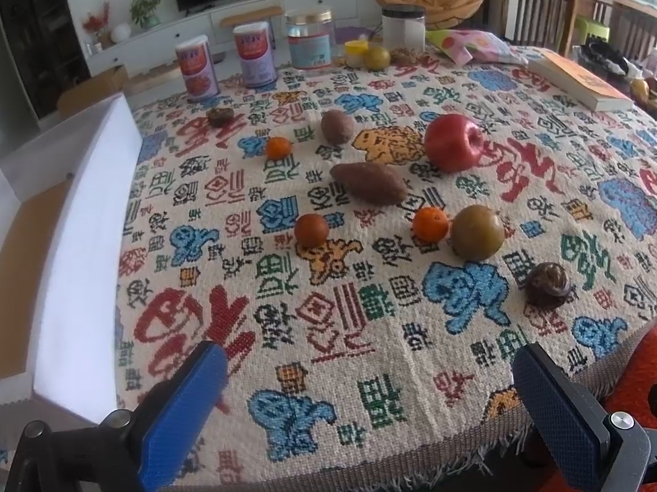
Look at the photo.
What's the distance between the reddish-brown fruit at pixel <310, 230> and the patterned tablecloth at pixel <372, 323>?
10.2 cm.

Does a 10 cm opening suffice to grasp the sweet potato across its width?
Yes.

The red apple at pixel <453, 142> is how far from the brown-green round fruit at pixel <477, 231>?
11.6 cm.

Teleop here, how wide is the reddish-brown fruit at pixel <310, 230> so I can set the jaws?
3.3 cm.

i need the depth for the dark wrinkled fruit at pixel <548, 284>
26.4 cm.

